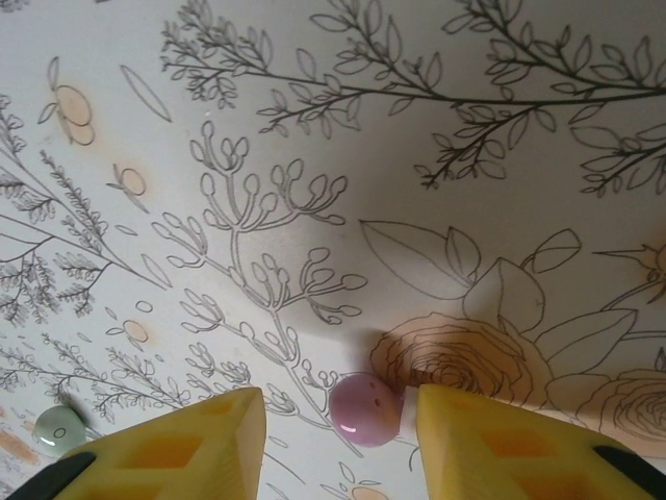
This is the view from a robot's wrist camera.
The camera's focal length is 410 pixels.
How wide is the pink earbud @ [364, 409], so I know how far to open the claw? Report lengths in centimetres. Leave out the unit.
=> 1.8
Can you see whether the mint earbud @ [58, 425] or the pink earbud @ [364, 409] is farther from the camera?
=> mint earbud
